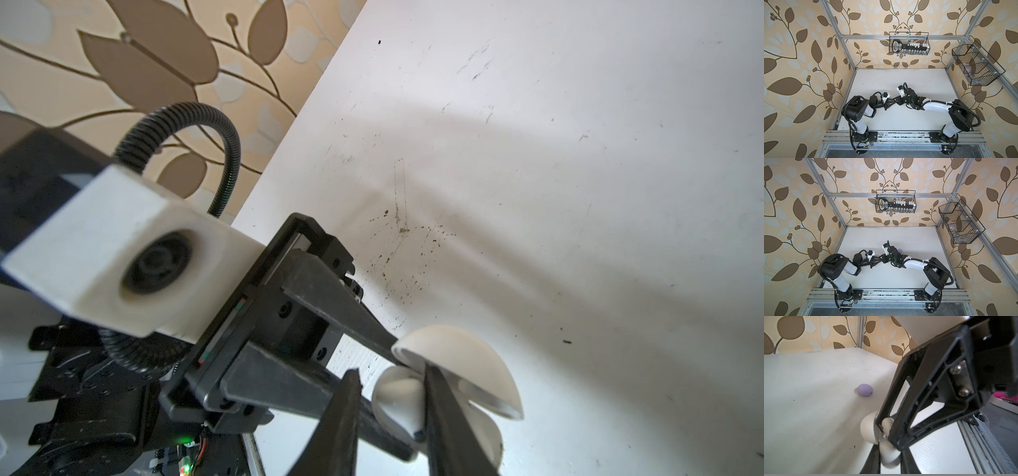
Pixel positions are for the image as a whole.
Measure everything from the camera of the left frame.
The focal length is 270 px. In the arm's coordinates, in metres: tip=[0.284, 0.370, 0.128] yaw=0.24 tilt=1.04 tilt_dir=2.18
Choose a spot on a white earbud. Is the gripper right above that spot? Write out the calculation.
White earbud: pixel (397, 401)
Going straight down, the gripper lands at: (480, 377)
Offset right in the image ≈ 0.005 m, ignoring height (the point only appears left of the landing spot because of the viewpoint)
Offset up in the image ≈ -0.005 m
Image right, in the arm's axes = (cos(yaw), sin(yaw)) = (cos(0.24), sin(0.24)) = (0.971, 0.238)
Image up, in the arm's axes = (-sin(yaw), cos(yaw)) = (-0.238, 0.971)
Move = offset right × image right + offset up × image up = 0.005 × (0.971, 0.238) + (-0.005) × (-0.238, 0.971) = (0.006, -0.004) m
Target = tip + move = (0.284, 0.370) + (0.006, -0.004) = (0.290, 0.366) m
Distance to move = √(0.006² + (-0.004)²) = 0.007 m
Lined up (within 0.02 m)? 0.007 < 0.02, so yes
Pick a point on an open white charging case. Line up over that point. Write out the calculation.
Open white charging case: pixel (462, 369)
Going straight down, the gripper lands at: (480, 377)
Offset right in the image ≈ 0.025 m, ignoring height (the point only appears left of the landing spot because of the viewpoint)
Offset up in the image ≈ 0.003 m
Image right, in the arm's axes = (cos(yaw), sin(yaw)) = (cos(0.24), sin(0.24)) = (0.971, 0.238)
Image up, in the arm's axes = (-sin(yaw), cos(yaw)) = (-0.238, 0.971)
Move = offset right × image right + offset up × image up = 0.025 × (0.971, 0.238) + 0.003 × (-0.238, 0.971) = (0.024, 0.009) m
Target = tip + move = (0.284, 0.370) + (0.024, 0.009) = (0.308, 0.379) m
Distance to move = √(0.024² + 0.009²) = 0.026 m
Lined up already (within 0.02 m)? 0.026 ≥ 0.02, so no
